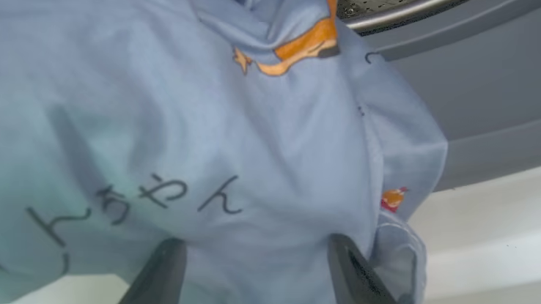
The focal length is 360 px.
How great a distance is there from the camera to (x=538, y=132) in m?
0.109

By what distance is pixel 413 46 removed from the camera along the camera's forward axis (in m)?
0.165

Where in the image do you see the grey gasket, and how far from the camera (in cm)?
(531, 75), 12.0 cm

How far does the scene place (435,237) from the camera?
16.0 centimetres

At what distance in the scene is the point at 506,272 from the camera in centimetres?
16.7

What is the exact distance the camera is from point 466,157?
12.2 centimetres

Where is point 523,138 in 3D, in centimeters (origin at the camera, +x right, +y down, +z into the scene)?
(7.9, -0.4, 11.2)

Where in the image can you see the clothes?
(92, 112)

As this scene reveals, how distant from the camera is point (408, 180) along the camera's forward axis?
118 millimetres

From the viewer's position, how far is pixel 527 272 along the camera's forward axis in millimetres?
164

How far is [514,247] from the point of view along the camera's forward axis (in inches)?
6.42
